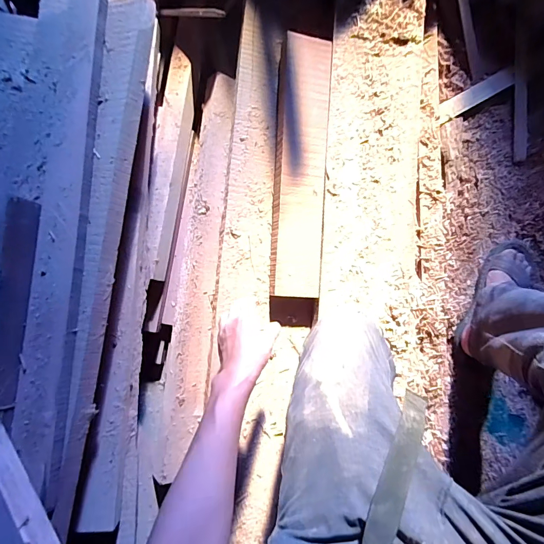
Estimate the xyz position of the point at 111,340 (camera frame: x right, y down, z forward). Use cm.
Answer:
(-29.2, 12.4, 66.2)

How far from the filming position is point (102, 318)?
598 millimetres

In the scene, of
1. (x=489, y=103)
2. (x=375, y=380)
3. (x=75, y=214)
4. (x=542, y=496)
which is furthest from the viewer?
(x=489, y=103)

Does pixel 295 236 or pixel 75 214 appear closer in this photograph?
pixel 75 214

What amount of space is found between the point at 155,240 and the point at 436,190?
0.609 m

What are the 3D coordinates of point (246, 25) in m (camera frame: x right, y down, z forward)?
(-0.052, -0.502, 0.741)

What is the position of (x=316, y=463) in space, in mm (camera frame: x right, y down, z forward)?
(57, 247, 470)

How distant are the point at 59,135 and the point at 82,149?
6.7 centimetres

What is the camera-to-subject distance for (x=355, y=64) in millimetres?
731

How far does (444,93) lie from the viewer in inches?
33.15

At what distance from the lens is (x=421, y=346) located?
76.0cm

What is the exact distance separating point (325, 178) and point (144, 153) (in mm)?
355

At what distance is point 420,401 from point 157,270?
537 millimetres

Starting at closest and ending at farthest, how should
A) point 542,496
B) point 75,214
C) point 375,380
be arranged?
point 542,496, point 375,380, point 75,214

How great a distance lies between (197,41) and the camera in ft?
2.642

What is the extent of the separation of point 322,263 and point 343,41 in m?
0.450

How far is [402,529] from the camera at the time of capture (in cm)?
40.1

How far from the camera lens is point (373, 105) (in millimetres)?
729

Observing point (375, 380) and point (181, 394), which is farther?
point (181, 394)

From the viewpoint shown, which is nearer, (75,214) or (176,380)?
(75,214)

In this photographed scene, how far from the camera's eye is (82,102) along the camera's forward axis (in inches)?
24.74

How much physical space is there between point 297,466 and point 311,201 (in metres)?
0.456

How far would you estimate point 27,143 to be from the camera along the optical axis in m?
0.684
